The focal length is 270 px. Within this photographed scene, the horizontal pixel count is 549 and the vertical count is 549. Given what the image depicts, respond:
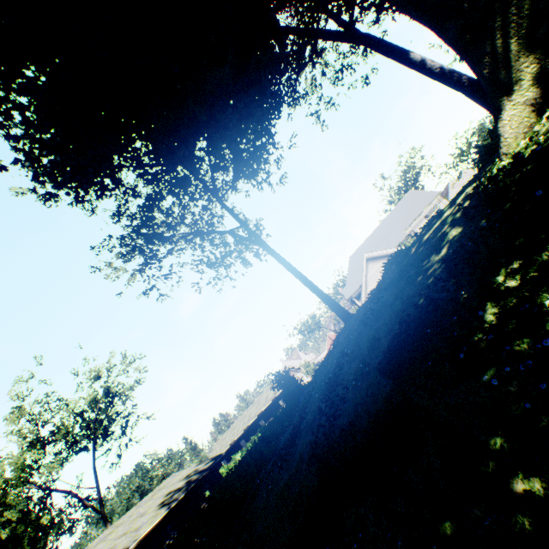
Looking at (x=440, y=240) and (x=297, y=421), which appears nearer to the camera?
(x=440, y=240)

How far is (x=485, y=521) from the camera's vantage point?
2.80 metres

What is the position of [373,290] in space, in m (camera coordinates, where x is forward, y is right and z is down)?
(11.89, 4.29, 0.69)

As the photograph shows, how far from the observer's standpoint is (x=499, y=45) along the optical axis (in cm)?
652

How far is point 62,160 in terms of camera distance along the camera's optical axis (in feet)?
41.9

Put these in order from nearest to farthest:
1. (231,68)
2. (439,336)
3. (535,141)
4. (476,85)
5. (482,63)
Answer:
(439,336) < (535,141) < (482,63) < (476,85) < (231,68)

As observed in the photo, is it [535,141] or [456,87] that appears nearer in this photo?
[535,141]

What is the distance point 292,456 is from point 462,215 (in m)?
8.84

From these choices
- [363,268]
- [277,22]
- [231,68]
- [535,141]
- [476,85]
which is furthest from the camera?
[363,268]

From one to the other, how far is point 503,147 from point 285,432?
46.2ft

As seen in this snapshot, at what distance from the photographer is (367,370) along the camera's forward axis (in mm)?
7156

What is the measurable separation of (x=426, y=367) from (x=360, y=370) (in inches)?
108

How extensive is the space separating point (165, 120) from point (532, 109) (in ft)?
54.1

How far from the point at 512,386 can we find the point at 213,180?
19599 millimetres

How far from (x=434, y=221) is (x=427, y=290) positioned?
3417 millimetres

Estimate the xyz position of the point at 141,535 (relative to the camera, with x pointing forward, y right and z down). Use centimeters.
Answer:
(1752, -846, 1667)

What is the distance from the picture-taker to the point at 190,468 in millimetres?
27578

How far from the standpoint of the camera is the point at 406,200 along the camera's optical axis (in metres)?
46.9

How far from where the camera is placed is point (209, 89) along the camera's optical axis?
1602 cm

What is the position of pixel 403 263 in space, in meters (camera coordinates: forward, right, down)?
(9.29, 4.37, -0.36)

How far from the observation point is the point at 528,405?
308 centimetres

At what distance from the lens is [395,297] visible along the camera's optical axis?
8.19 metres

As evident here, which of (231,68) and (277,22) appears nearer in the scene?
(231,68)
